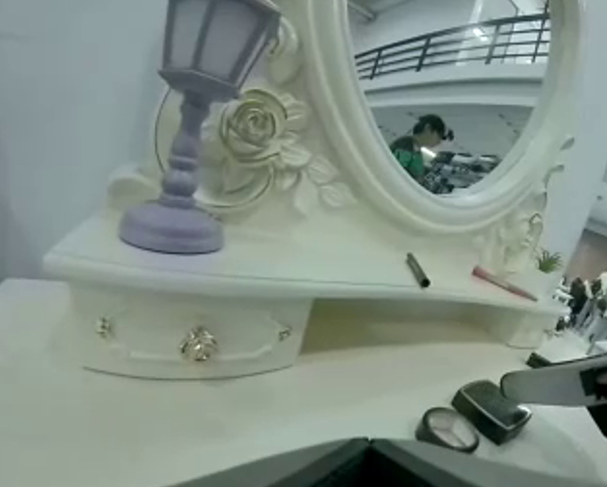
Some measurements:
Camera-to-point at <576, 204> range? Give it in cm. 54.2
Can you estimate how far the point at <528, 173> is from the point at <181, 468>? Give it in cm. 58.9
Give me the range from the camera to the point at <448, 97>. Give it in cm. 363.3
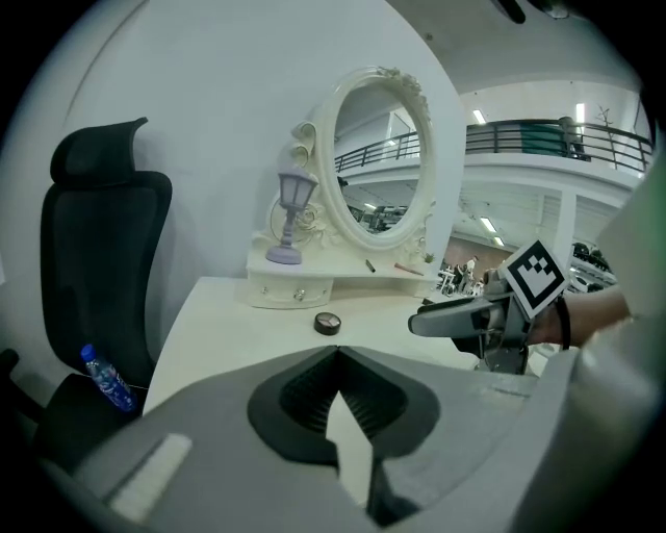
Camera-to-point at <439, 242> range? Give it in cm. 77.0
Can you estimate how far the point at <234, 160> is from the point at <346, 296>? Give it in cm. 47.9
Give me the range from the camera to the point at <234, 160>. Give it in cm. 32.2
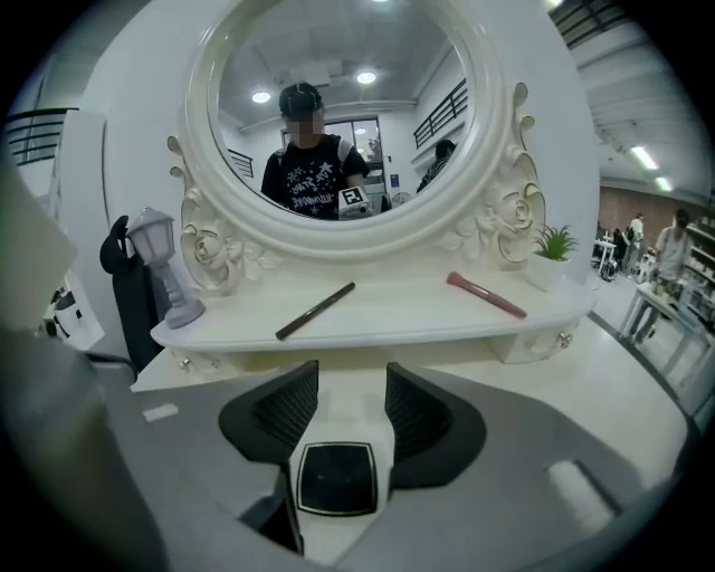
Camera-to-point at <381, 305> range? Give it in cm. 20.1
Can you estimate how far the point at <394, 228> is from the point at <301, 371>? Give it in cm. 18.8
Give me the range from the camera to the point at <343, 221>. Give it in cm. 21.5
